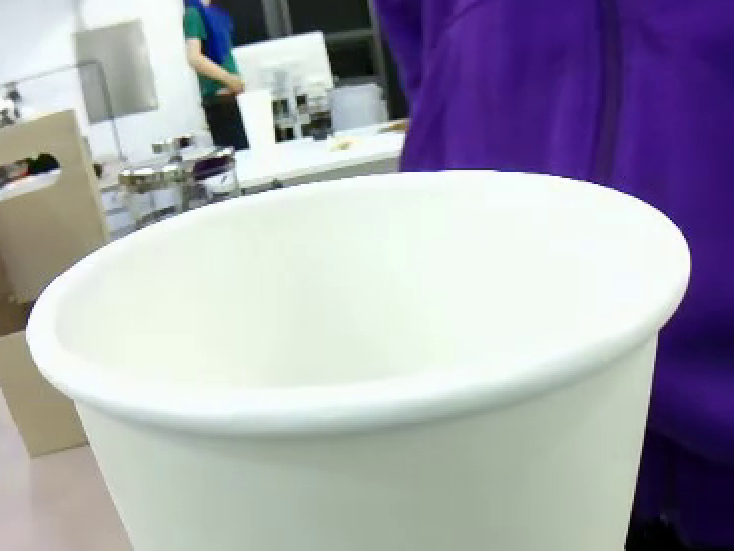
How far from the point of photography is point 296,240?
137 mm

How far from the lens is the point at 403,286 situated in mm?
138

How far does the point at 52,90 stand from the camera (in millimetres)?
5543

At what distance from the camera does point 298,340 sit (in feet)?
0.45

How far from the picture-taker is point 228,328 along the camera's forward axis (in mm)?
129

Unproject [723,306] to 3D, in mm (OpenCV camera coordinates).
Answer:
(107, 7, 201)

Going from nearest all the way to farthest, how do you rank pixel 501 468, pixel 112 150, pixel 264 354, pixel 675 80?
pixel 501 468 < pixel 264 354 < pixel 675 80 < pixel 112 150

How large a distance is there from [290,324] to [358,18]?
6.61m

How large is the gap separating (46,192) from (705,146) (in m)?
0.45

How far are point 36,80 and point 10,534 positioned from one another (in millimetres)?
5968

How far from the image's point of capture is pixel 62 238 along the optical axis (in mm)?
510

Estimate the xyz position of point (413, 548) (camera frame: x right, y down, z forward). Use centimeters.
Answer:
(0.5, 2.6, 6.7)

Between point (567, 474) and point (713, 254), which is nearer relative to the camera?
point (567, 474)

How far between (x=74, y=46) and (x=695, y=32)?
6241mm

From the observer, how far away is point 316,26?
620.2 centimetres

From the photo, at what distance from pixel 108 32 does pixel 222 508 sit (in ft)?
20.78

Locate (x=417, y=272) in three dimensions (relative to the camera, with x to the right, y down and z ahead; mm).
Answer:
(10, -1, 137)

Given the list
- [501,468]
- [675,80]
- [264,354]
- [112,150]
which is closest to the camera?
[501,468]

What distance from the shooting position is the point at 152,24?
5776 millimetres

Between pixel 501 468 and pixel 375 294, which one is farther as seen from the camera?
pixel 375 294

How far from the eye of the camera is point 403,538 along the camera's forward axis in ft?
0.22

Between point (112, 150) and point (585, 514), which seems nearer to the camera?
point (585, 514)

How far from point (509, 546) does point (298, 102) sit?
17.122ft
